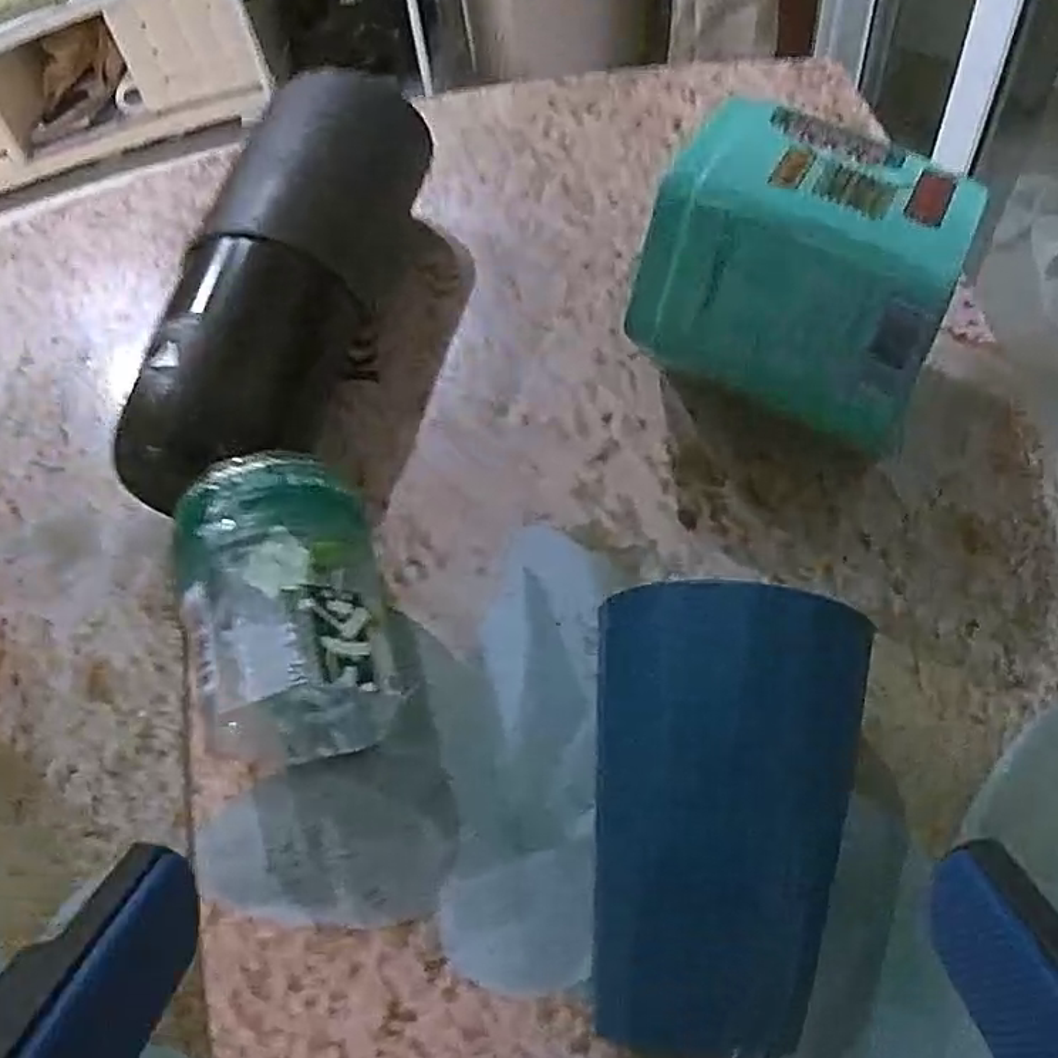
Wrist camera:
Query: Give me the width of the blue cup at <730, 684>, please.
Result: 0.062 metres.
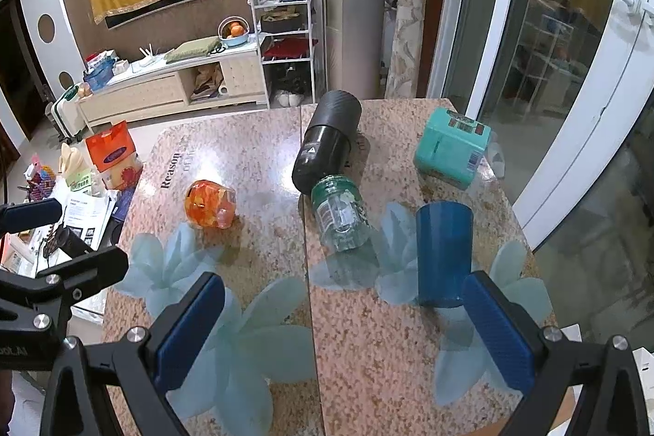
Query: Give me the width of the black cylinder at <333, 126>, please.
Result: 0.069 metres.
